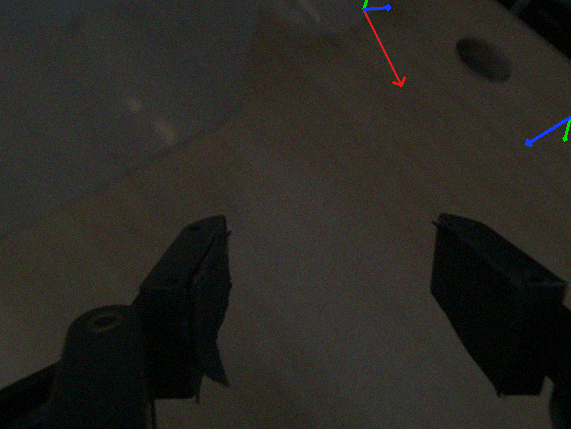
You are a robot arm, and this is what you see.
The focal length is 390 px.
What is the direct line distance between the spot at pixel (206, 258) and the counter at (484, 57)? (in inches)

12.6

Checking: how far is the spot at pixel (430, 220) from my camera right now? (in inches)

8.4

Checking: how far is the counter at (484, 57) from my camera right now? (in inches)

12.2

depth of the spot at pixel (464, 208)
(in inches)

8.8

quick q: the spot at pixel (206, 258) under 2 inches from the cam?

no

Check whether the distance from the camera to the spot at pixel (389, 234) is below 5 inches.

no

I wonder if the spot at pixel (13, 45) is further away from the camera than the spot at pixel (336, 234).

no

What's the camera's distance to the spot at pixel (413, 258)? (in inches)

7.9

